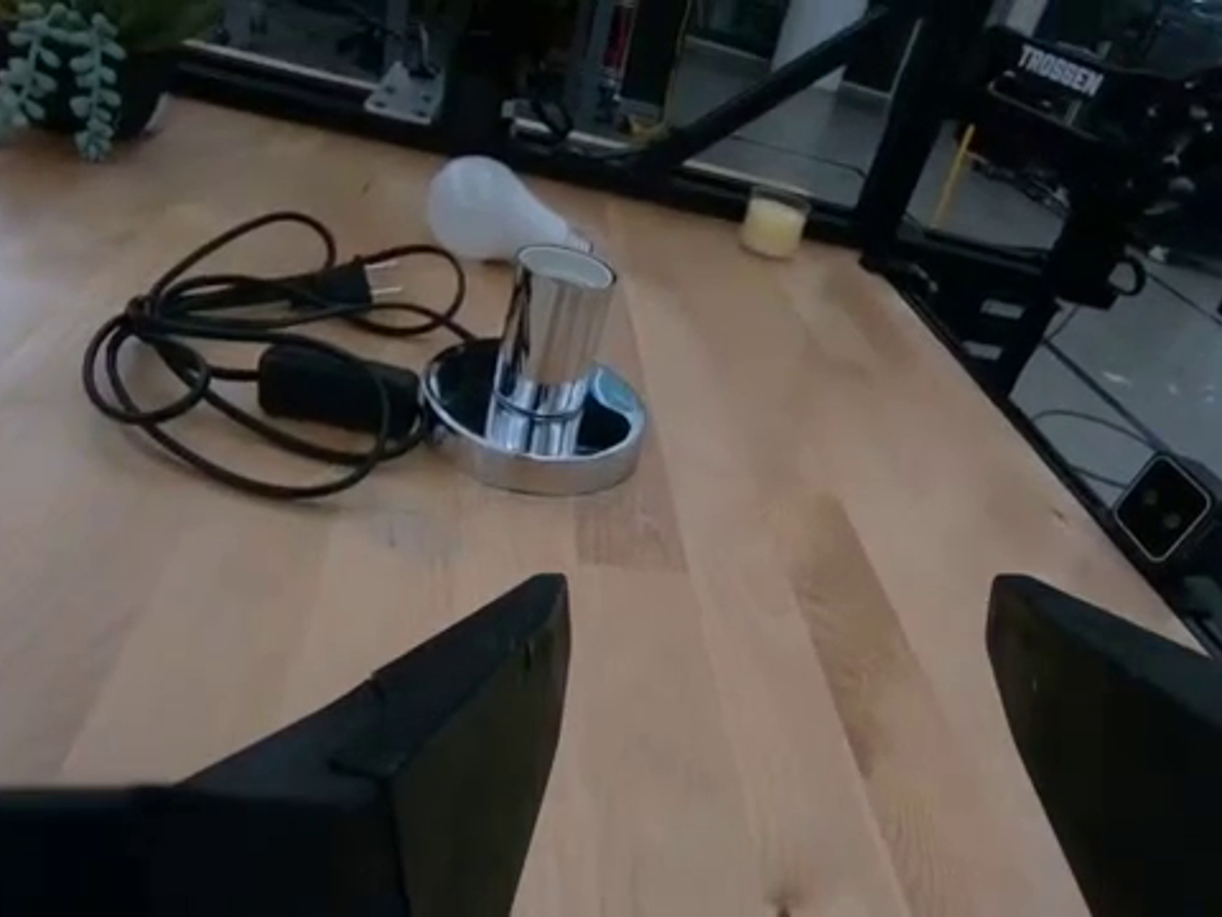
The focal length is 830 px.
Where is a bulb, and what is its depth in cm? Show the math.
Location: (479, 207)
Opposite edges: (470, 261), (531, 192)
Size in pixels = √((531 − 470)² + (261 − 192)²) = 92 px
Real size ≈ 5.3 cm
Distance from the camera = focal length × real size / size in pixels = 830 × 5.3 / 92 = 47.8 cm
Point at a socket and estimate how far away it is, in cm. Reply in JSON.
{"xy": [548, 383], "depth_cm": 32.2}
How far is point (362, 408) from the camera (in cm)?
30.4
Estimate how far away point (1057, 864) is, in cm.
23.8
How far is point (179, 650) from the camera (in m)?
0.21
